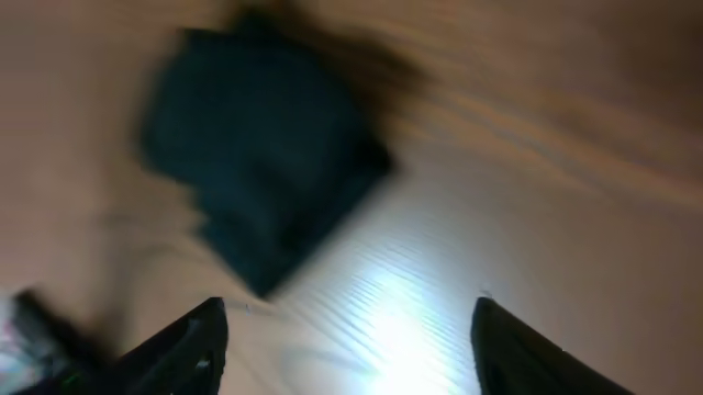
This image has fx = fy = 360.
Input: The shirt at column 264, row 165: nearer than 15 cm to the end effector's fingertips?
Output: no
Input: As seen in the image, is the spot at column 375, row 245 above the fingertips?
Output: yes
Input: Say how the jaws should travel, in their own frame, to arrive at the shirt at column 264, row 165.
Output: 6.5 cm to the left; 2.1 cm down; 18.5 cm forward
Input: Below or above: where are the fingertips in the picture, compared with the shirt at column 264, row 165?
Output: below
